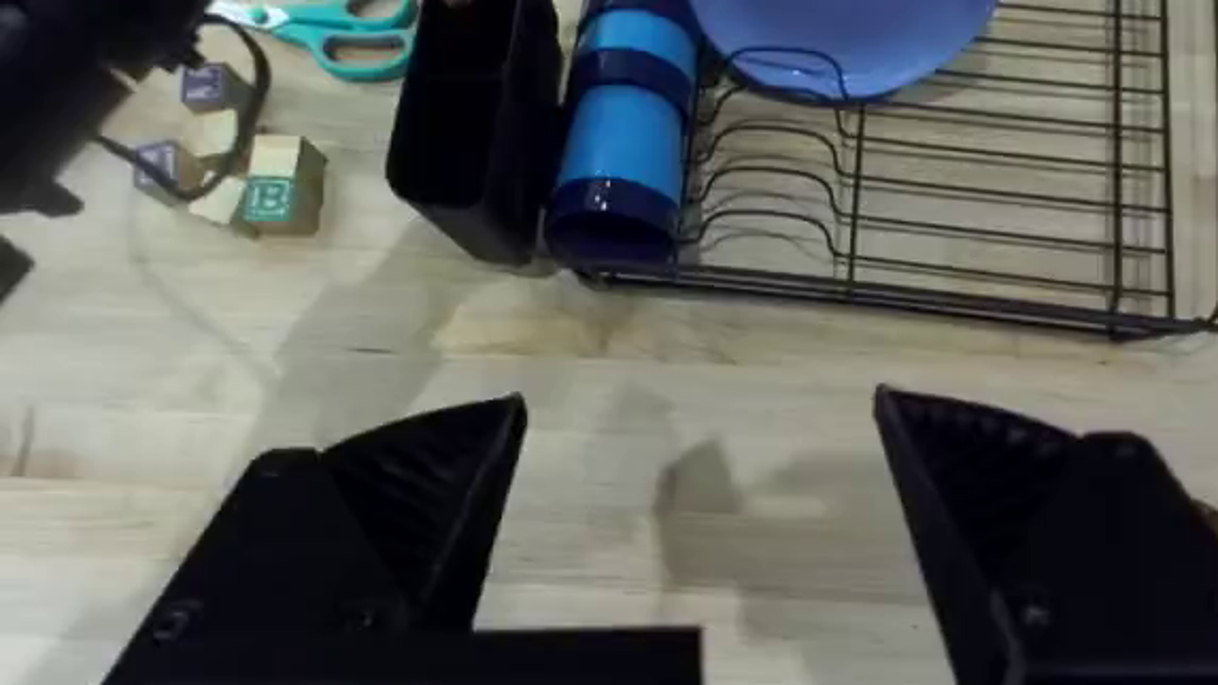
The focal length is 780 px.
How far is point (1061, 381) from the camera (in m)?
0.475
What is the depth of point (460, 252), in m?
0.512
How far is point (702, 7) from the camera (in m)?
0.467
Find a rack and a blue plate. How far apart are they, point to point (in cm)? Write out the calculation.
Rack: at (1000, 201), depth ≈ 50.6 cm
Blue plate: at (853, 9), depth ≈ 47.0 cm
Gap across the image ≈ 15.0 cm
Depth gap = 50.6 − 47.0 = 3.6 cm
Straight-line distance = √(gap across the image² + depth gap²) = √(15.0² + 3.6²) = 15.4 cm
